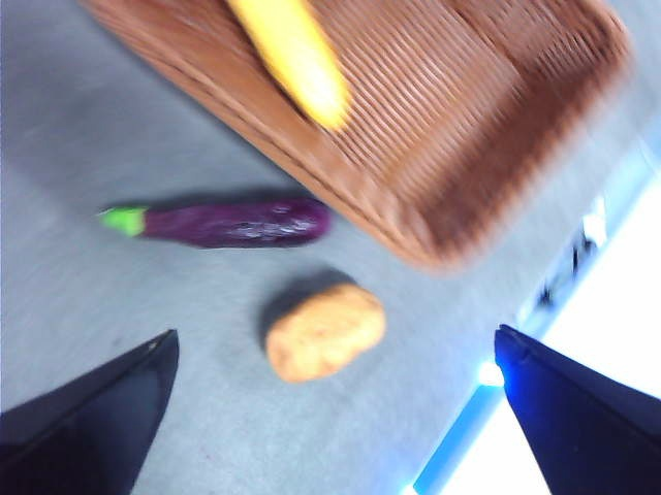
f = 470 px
Does the hand's line of travel pass the smaller glossy dark purple eggplant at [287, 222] at a distance of 20 mm or less?
=> No
Give me the depth of the smaller glossy dark purple eggplant. I need it in millimetres.
=> 355 mm
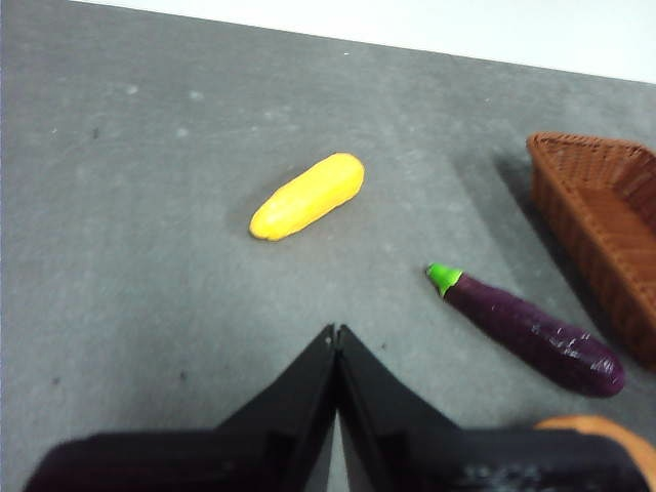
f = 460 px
Give me the depth of the dark purple eggplant. I need it in millimetres.
=> 354 mm
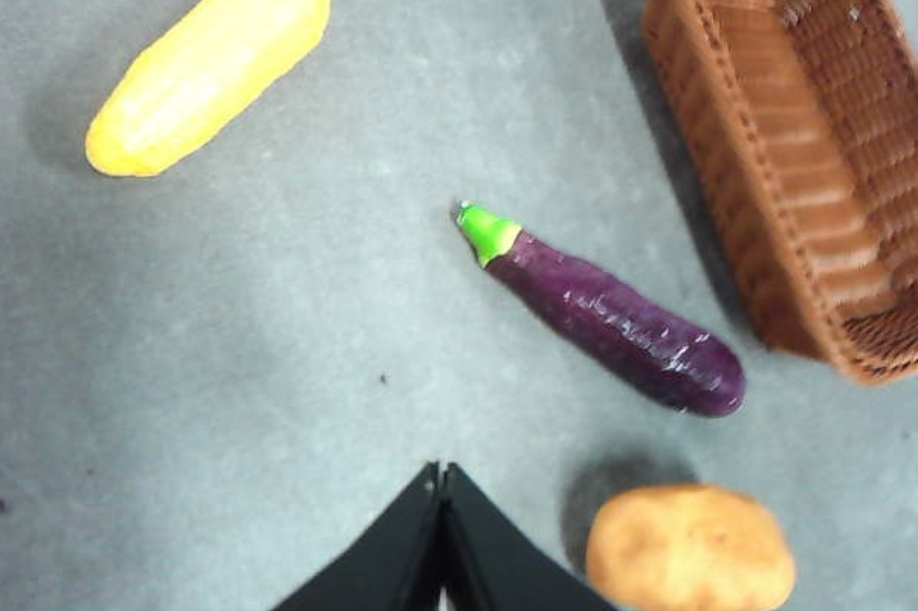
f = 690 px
Give me the depth of the smaller glossy dark purple eggplant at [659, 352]. I need it in millimetres.
=> 326 mm
